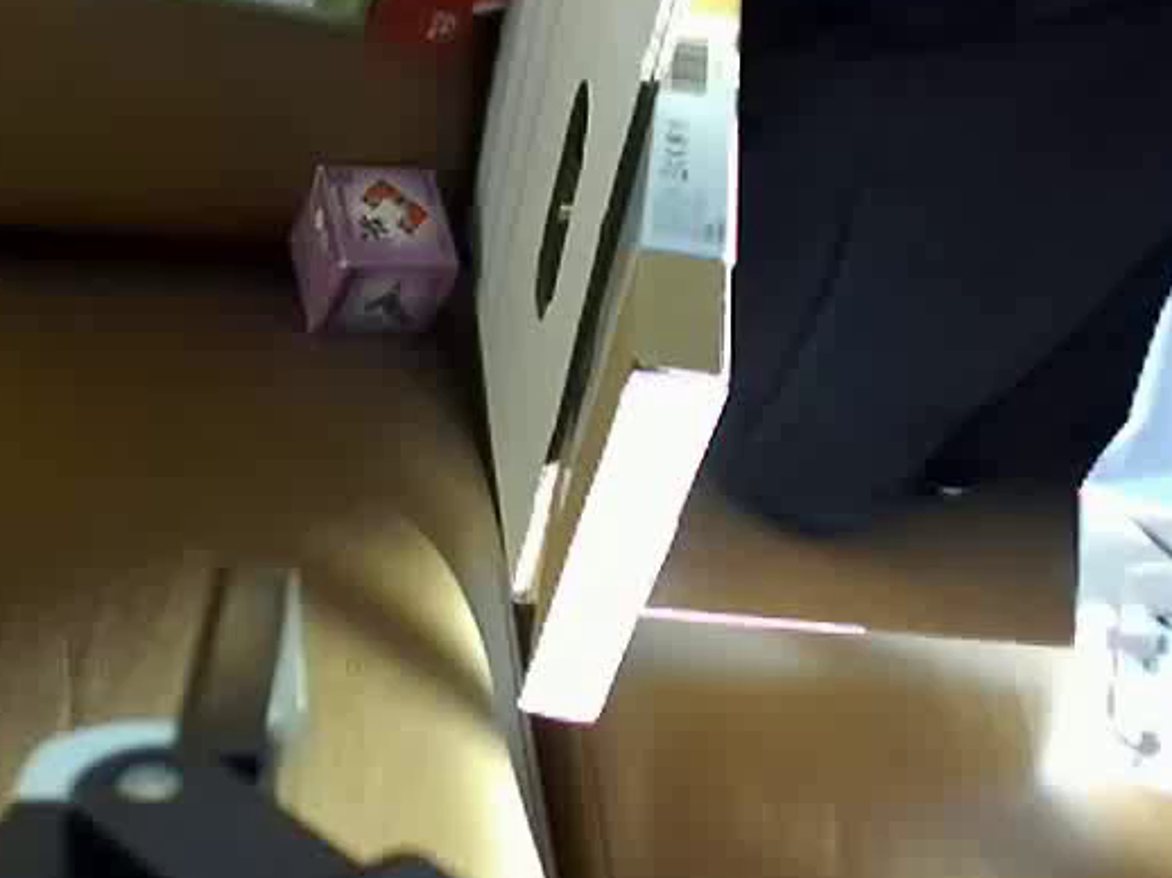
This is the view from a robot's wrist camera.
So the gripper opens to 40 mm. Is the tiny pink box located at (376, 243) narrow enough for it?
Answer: No
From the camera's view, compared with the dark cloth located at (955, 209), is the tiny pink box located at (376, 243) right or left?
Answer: Left
